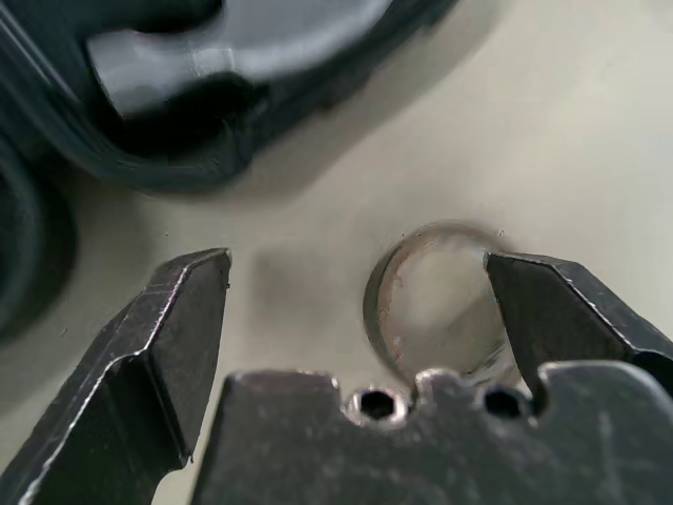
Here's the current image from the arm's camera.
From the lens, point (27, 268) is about 0.09 m away.
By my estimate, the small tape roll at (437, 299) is 0.13 m from the camera.
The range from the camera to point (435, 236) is 0.13 m.
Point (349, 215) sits 0.13 m from the camera.
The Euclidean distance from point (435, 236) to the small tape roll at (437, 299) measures 0.02 m.
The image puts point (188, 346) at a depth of 0.07 m.
